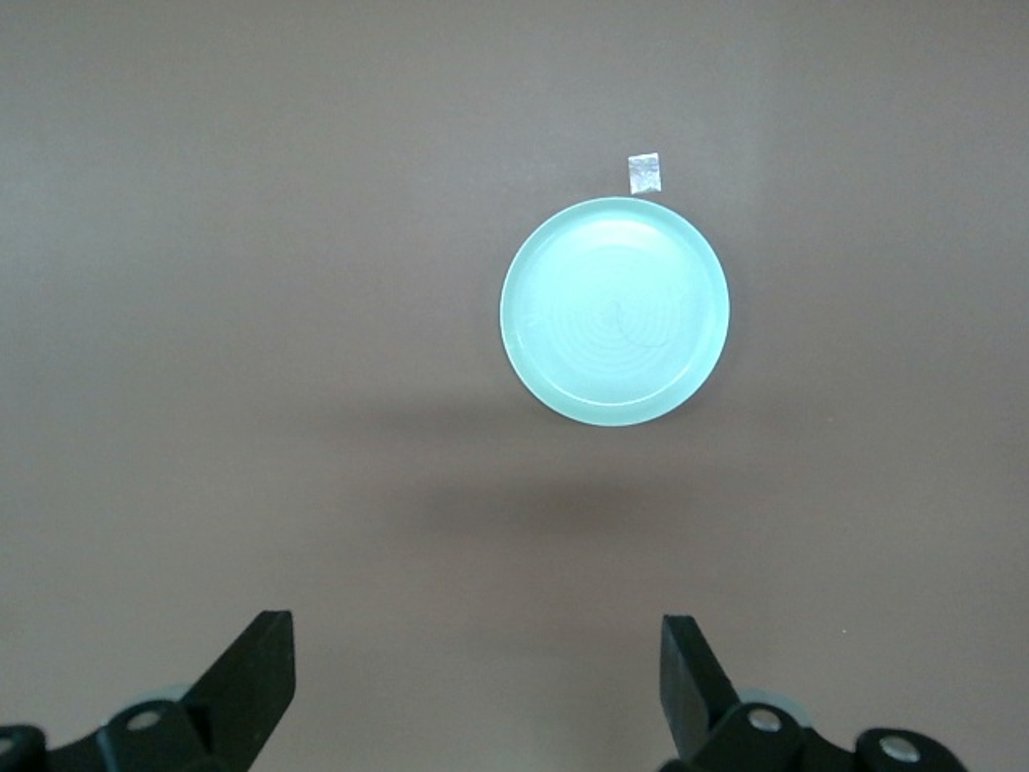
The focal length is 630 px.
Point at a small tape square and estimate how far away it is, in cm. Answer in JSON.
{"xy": [643, 172], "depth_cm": 49.5}
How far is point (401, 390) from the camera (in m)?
0.548
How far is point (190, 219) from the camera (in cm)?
52.8
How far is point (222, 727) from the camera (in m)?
0.116
